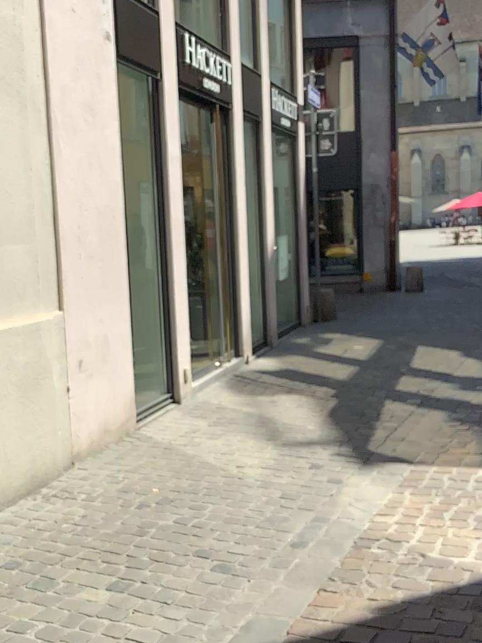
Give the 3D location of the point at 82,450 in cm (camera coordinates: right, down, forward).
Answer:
(-86, 70, 486)

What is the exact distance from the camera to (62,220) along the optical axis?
4754 millimetres

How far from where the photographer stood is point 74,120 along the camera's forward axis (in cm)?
496

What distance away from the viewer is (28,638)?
2886mm

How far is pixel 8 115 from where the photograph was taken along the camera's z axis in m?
4.39

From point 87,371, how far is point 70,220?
0.82 m

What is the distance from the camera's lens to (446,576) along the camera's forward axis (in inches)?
131

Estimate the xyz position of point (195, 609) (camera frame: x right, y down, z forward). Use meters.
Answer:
(-0.16, 0.99, 3.09)

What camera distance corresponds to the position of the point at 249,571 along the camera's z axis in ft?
11.1

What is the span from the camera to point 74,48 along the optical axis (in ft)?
16.3

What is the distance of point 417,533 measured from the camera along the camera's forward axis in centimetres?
369

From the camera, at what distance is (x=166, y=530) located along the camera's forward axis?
378 centimetres

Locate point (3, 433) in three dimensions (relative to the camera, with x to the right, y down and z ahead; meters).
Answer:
(-1.14, 0.54, 4.28)
